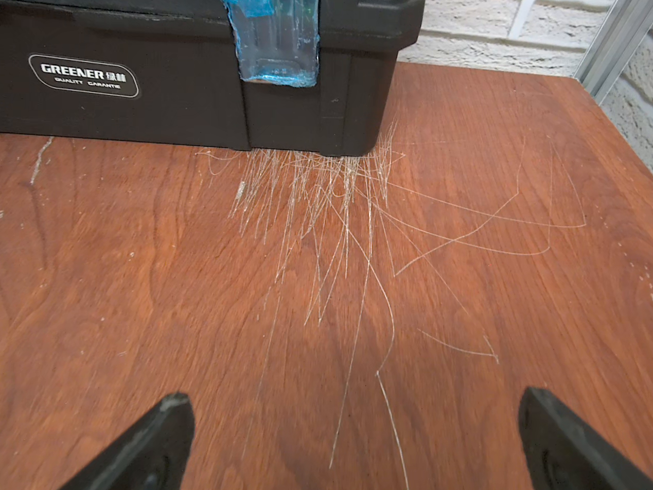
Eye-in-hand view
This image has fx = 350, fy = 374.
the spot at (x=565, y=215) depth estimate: 249 millimetres
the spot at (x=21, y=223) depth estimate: 227 millimetres
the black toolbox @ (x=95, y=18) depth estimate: 186 millimetres
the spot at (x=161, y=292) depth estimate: 203 millimetres
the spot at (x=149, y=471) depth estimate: 84 millimetres
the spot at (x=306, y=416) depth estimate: 169 millimetres
